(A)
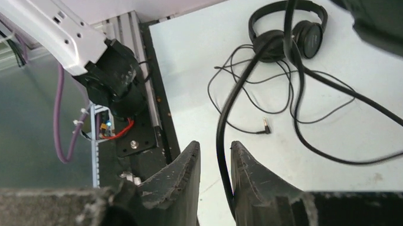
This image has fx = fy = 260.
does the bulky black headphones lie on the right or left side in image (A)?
right

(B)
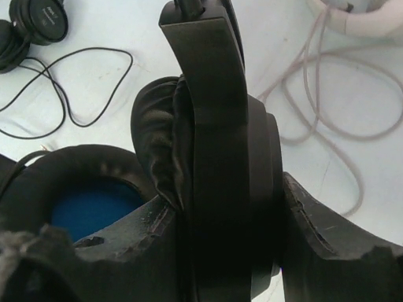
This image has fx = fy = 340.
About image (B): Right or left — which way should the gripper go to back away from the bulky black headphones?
right

